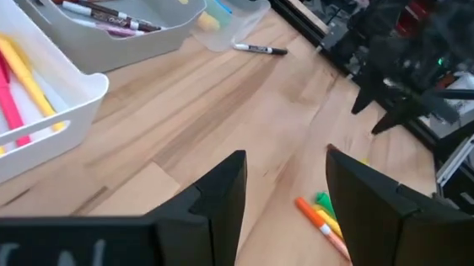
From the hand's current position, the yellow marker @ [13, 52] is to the left.
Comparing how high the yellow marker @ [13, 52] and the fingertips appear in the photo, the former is higher.
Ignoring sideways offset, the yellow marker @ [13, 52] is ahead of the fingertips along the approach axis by 17 cm.
